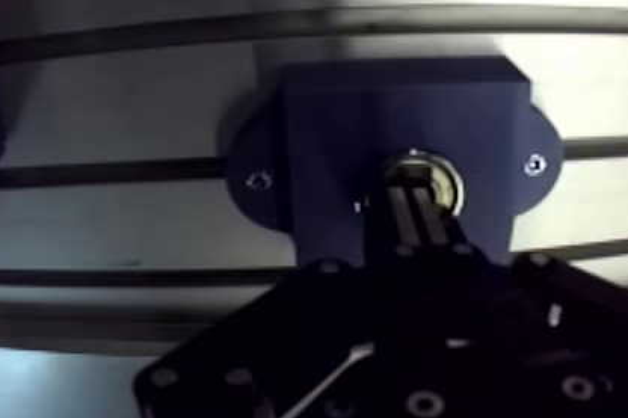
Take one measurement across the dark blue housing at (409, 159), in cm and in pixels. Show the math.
Real span ≈ 11.6 cm
Endpoints: (228, 165), (563, 155)
Span in pixels = √((563 − 228)² + (165 − 155)²) = 335 px
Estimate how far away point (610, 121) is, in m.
0.195
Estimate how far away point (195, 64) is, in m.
0.186
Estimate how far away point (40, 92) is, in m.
0.190
